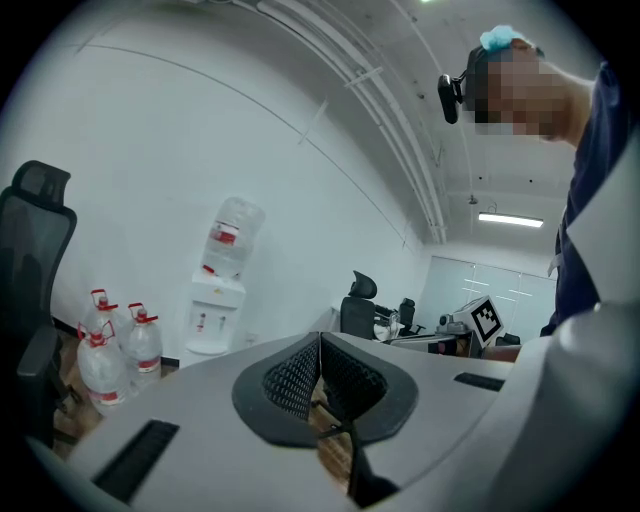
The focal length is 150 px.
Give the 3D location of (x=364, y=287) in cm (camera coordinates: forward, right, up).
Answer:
(100.5, 31.2, -20.6)

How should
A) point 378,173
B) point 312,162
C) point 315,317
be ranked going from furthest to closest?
point 378,173
point 315,317
point 312,162

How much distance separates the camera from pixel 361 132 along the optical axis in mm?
1631

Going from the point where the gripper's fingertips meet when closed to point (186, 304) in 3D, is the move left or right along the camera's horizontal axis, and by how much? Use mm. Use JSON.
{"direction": "left", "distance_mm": 678}

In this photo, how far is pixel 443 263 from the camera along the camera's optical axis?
3.197 meters

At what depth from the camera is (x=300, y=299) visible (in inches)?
55.83

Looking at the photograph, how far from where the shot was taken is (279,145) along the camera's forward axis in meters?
1.054

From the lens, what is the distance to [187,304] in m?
0.599

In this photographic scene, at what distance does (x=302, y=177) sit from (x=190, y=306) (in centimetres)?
125.5

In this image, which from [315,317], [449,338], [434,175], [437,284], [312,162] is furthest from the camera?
[437,284]

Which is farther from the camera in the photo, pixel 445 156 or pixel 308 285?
pixel 445 156

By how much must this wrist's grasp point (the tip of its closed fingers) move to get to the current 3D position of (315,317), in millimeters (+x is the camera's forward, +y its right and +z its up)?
(1460, -49, -598)

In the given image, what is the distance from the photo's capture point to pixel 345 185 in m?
1.582

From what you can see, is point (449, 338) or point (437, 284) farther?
point (437, 284)

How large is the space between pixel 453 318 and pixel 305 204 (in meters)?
1.298

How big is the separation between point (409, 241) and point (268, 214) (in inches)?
118.77

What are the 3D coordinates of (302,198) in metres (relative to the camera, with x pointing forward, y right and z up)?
(1.275, -0.148, 0.524)

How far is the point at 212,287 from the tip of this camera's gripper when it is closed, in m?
0.797

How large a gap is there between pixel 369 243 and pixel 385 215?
0.617m

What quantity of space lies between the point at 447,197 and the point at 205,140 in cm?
427.5

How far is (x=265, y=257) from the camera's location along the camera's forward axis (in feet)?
3.759

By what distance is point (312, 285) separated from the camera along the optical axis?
4.874ft

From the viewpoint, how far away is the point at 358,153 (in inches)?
65.04

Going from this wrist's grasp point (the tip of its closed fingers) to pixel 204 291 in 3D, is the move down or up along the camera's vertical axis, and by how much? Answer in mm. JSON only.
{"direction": "down", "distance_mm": 119}

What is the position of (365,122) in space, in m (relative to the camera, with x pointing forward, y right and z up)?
(1.643, 0.648, 1.900)

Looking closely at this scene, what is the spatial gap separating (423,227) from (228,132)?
4532mm

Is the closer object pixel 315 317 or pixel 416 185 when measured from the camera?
pixel 315 317
